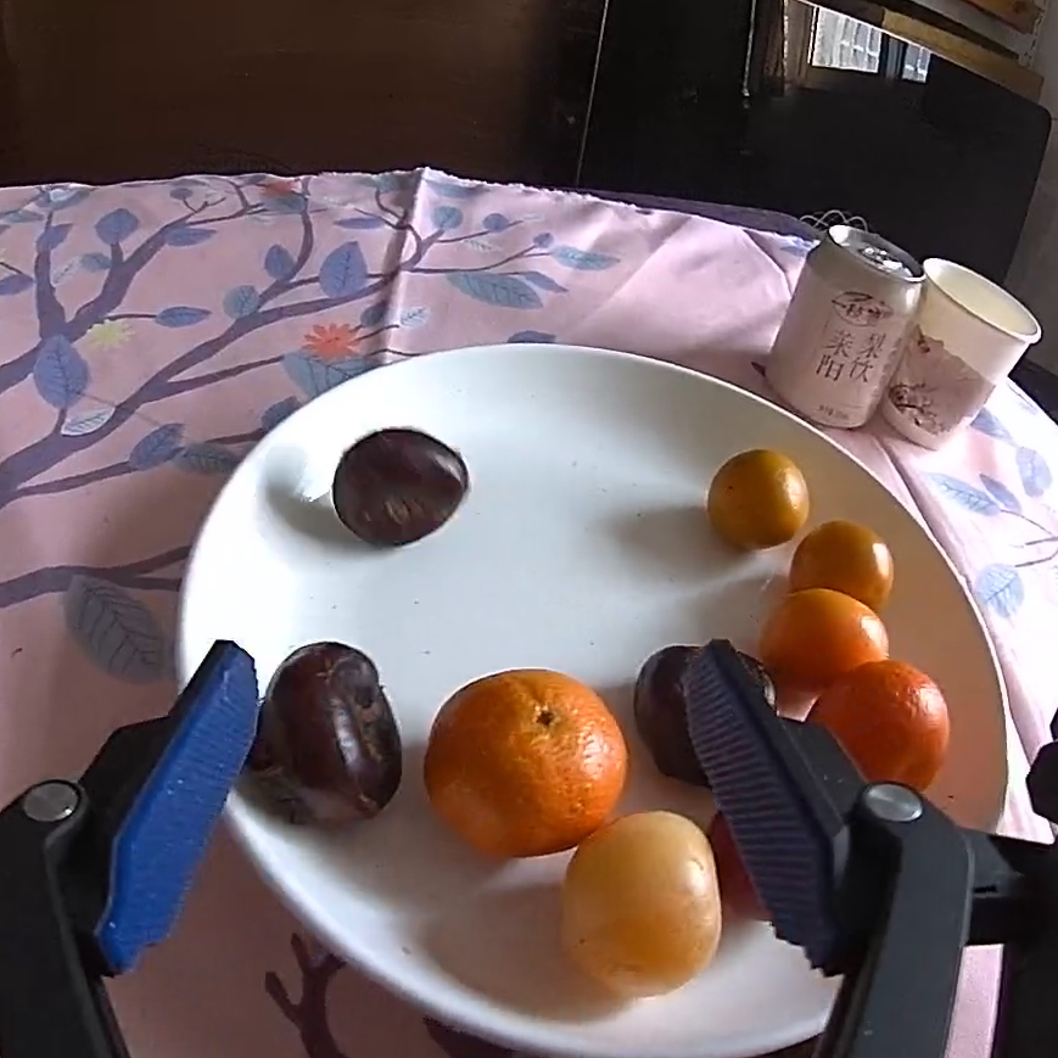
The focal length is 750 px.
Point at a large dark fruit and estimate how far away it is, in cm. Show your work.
Location: (402, 485)
Edges: (362, 538), (430, 437)
Span in pixels = sqrt((430 - 362)^2 + (538 - 437)^2) = 122 px
Physical span ≈ 3.9 cm
Depth = focal length * physical span / span in pixels = 750 * 3.9 / 122 = 24.0 cm
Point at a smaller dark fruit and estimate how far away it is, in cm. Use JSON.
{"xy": [659, 688], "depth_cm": 19.3}
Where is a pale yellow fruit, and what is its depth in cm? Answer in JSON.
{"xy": [638, 891], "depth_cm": 13.0}
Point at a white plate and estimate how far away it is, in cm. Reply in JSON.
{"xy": [577, 557], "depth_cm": 25.6}
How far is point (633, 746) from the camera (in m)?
0.199
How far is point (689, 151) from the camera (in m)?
0.999
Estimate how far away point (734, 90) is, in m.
0.946
